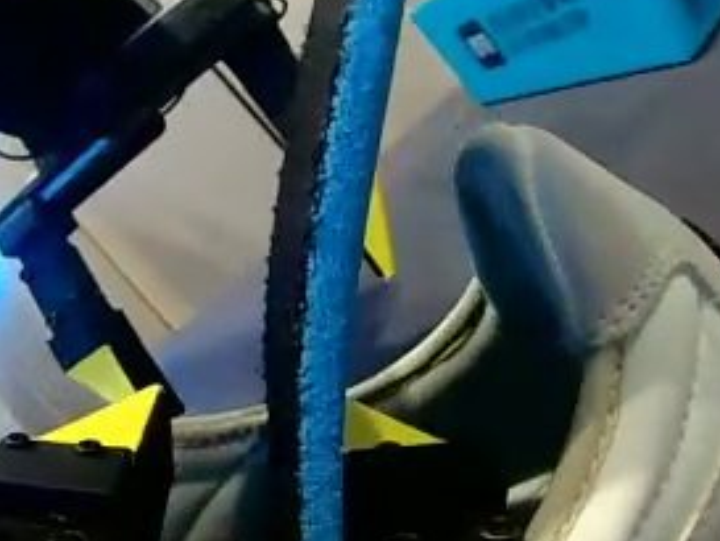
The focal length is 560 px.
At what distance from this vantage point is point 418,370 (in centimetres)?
13.2

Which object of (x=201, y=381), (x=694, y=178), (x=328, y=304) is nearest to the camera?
(x=328, y=304)

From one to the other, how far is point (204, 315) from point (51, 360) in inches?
50.74

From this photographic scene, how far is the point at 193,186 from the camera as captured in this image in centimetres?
160.1

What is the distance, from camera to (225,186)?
1595 millimetres

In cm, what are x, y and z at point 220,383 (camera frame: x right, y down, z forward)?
(-12.7, 10.9, 50.5)

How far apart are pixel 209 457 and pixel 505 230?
8.0cm

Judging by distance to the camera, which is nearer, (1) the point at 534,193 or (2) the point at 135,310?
(1) the point at 534,193

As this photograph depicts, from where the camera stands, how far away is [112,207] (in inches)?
65.25

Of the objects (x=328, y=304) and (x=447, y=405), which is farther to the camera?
(x=447, y=405)

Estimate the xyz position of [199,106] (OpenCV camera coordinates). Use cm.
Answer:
(-45.8, -47.0, 150.2)

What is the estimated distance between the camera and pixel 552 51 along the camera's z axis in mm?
443

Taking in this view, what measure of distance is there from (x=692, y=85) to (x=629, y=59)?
0.286 feet

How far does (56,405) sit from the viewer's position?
5.754ft

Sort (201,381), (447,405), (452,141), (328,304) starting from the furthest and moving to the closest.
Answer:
(452,141)
(201,381)
(447,405)
(328,304)

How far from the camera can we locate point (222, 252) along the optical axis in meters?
1.68

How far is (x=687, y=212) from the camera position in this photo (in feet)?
0.74

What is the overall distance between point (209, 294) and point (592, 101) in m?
1.51

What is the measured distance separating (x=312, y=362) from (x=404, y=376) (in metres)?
0.07

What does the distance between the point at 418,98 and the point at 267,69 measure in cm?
164.1

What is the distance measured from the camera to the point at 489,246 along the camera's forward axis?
0.11 metres

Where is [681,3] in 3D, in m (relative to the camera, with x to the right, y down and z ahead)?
(0.230, -0.164, 0.301)

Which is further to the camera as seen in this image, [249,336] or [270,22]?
[249,336]
